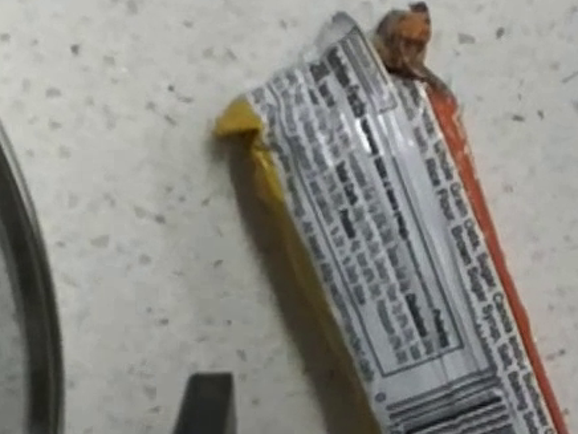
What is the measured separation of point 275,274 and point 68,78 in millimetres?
61

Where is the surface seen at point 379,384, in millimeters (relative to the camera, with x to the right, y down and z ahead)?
(19, 35, 198)

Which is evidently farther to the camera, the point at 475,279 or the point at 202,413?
the point at 475,279

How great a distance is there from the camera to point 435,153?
0.188 meters

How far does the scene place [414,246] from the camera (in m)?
0.190

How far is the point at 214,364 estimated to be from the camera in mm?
220

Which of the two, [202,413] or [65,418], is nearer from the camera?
[202,413]

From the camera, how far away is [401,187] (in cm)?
18.8

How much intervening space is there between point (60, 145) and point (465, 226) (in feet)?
0.287

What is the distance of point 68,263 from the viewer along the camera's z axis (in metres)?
0.214

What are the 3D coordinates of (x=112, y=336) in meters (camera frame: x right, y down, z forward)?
(-0.040, 0.027, 0.218)

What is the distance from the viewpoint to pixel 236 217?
214 mm

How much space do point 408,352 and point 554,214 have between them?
5.0 centimetres

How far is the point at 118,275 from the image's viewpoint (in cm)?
21.5

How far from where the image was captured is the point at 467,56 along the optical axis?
0.210m

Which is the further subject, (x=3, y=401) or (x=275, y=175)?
(x=3, y=401)

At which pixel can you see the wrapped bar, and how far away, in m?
(412,296), 0.192 m

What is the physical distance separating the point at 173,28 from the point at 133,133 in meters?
0.023
